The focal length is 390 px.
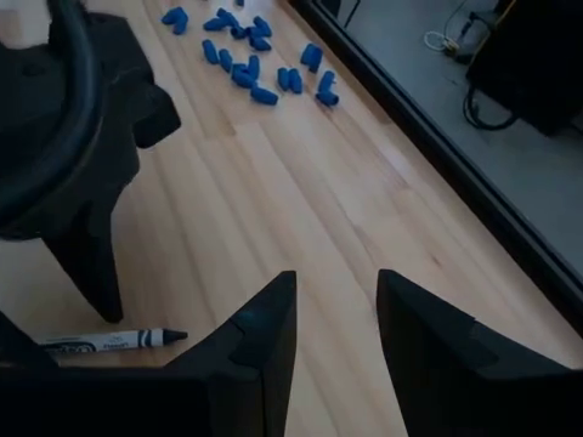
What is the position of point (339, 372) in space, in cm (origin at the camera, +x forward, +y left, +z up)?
(21.4, -2.6, -8.4)

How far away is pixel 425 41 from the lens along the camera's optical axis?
8.168 ft

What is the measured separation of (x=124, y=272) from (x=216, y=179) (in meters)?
0.094

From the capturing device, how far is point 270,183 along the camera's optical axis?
292mm

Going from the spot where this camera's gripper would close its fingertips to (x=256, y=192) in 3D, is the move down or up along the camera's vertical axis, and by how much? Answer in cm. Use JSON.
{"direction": "up", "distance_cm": 3.8}

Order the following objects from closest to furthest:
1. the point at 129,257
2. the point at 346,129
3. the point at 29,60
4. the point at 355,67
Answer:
the point at 29,60 < the point at 129,257 < the point at 346,129 < the point at 355,67

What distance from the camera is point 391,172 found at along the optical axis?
0.329 m

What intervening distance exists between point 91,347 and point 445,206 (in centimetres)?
26.5

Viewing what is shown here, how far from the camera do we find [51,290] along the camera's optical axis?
0.688ft

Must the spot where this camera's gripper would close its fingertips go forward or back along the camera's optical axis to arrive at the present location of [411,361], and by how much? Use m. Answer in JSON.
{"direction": "back", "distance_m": 0.029}

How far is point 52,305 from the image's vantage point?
0.672ft

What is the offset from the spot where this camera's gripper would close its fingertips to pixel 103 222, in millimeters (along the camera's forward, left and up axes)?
(73, 98, 17)

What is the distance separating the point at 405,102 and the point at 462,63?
2382 mm

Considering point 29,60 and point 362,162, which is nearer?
point 29,60

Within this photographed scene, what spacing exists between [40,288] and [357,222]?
200mm

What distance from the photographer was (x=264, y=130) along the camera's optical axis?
0.330m

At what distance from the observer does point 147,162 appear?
0.280 metres

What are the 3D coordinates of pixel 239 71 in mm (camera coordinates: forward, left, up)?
(362, 47, 135)

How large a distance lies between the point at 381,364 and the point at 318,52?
30.4cm

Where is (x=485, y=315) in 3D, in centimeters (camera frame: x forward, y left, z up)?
(25.9, -12.9, -6.4)

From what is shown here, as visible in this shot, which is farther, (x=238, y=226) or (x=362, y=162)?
(x=362, y=162)

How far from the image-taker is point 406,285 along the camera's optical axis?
0.094 meters

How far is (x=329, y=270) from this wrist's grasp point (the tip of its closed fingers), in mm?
148

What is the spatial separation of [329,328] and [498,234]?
16.6cm

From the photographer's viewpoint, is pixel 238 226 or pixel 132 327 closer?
pixel 132 327

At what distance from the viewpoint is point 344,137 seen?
1.133 feet

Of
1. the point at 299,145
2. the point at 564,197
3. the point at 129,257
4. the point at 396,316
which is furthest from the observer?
the point at 564,197
